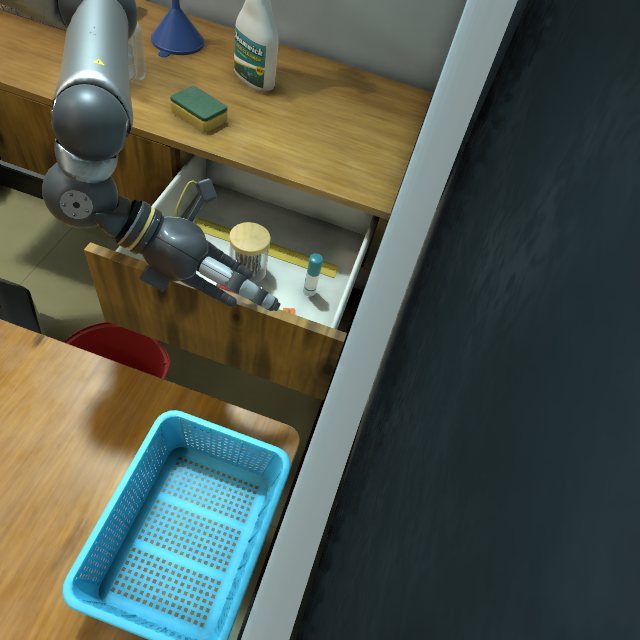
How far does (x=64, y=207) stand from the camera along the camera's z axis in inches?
21.81

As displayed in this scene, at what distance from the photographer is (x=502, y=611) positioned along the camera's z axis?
27.9 cm

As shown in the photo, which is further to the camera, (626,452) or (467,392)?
(467,392)

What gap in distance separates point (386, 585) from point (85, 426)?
1.443 ft

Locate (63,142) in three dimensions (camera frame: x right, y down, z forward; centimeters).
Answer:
(-26.0, -18.0, 53.1)

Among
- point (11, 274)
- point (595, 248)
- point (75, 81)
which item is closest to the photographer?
point (595, 248)

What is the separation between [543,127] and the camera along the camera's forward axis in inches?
22.66

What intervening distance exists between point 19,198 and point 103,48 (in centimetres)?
160.3

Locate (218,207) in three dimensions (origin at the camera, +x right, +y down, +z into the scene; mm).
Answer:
(-215, -239, 1111)

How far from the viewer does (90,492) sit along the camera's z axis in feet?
2.169

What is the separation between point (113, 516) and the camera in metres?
0.649

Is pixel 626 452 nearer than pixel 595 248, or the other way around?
pixel 626 452

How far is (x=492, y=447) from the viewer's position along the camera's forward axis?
15.03 inches

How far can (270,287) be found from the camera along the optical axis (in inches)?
39.61

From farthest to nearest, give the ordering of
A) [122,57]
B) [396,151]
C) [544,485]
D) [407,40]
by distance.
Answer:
[407,40] > [396,151] > [122,57] > [544,485]

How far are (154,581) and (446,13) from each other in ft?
3.749

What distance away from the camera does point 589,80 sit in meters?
0.464

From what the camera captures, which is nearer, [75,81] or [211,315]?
[75,81]

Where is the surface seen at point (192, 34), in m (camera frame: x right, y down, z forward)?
(-0.277, -0.620, 1.137)

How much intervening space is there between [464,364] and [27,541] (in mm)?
546

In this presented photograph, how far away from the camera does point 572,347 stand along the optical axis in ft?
1.008

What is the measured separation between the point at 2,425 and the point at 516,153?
0.761 meters

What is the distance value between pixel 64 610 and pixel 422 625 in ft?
1.375
